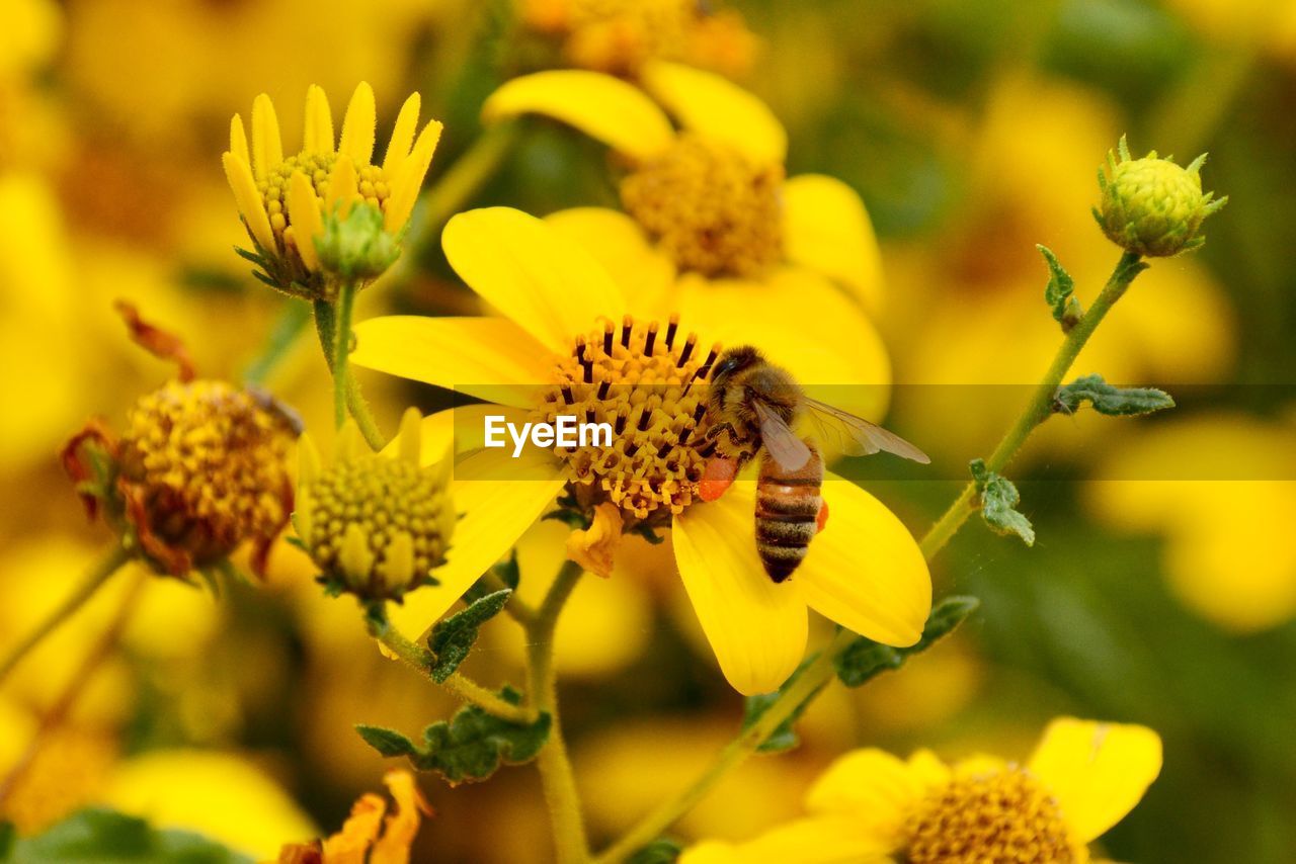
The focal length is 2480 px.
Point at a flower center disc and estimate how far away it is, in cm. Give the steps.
Pixel: (637, 415)
Endpoints: (626, 317), (649, 518)
Apparent size = sqrt((649 - 626)^2 + (518 - 317)^2) = 202 px
True size ≈ 1.3 cm
Depth = focal length * true size / apparent size = 2480 * 1.3 / 202 = 16.0 cm
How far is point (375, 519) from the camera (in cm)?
13.4
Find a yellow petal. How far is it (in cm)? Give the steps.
Pixel: (739, 592)
Endpoints: (705, 504), (776, 688)
Apparent size = sqrt((776 - 705)^2 + (688 - 504)^2) = 197 px
True size ≈ 1.2 cm
Depth = focal length * true size / apparent size = 2480 * 1.2 / 197 = 15.1 cm
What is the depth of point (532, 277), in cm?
15.6
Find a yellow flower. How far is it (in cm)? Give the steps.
Pixel: (640, 453)
Endpoints: (384, 318), (905, 643)
Apparent size = sqrt((905 - 384)^2 + (643 - 318)^2) = 614 px
True size ≈ 3.8 cm
Depth = focal length * true size / apparent size = 2480 * 3.8 / 614 = 15.3 cm
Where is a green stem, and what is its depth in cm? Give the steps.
Pixel: (1036, 402)
Endpoints: (929, 557), (1137, 257)
Apparent size = sqrt((1137 - 929)^2 + (557 - 257)^2) = 365 px
True size ≈ 2.1 cm
Depth = focal length * true size / apparent size = 2480 * 2.1 / 365 = 14.3 cm
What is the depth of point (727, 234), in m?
0.199
